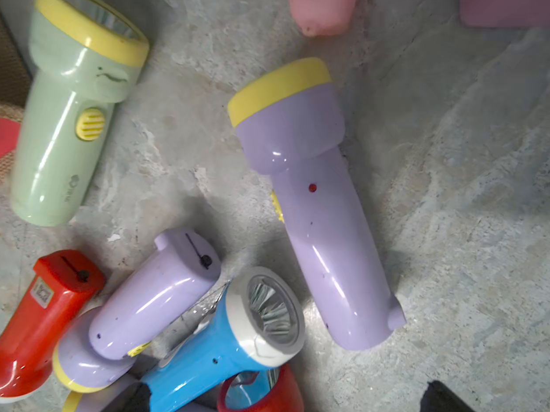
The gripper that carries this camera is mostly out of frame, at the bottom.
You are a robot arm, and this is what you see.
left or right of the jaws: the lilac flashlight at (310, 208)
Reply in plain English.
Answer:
Right, that's it.
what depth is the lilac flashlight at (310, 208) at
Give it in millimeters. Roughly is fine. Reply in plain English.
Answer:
Approximately 128 millimeters.
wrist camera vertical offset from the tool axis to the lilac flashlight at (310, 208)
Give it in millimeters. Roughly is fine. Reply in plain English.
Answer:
The lilac flashlight at (310, 208) is 39 millimeters up.
